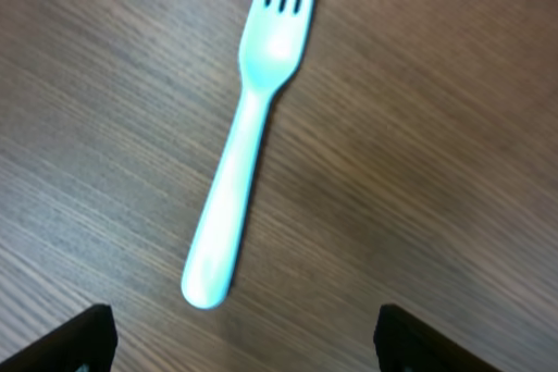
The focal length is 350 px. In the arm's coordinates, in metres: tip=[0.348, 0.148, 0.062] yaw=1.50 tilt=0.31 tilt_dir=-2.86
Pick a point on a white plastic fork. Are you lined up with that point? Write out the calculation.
White plastic fork: at (273, 41)
Spot straight below the gripper: (264, 243)
Gap right in the picture ≈ 0.004 m
Gap up in the picture ≈ 0.088 m
Picture right, in the arm's axes = (cos(yaw), sin(yaw)) = (cos(1.50), sin(1.50)) = (0.071, 0.997)
Picture up, in the arm's axes = (-sin(yaw), cos(yaw)) = (-0.997, 0.071)
Move = gap right · picture right + gap up · picture up = 0.004 · (0.071, 0.997) + 0.088 · (-0.997, 0.071) = (-0.087, 0.010) m
Goal = tip + move = (0.348, 0.148) + (-0.087, 0.010) = (0.261, 0.158) m
Length of the move = √((-0.087)² + 0.010²) = 0.088 m
Lined up (within 0.02 m)? 0.088 ≥ 0.02, so no
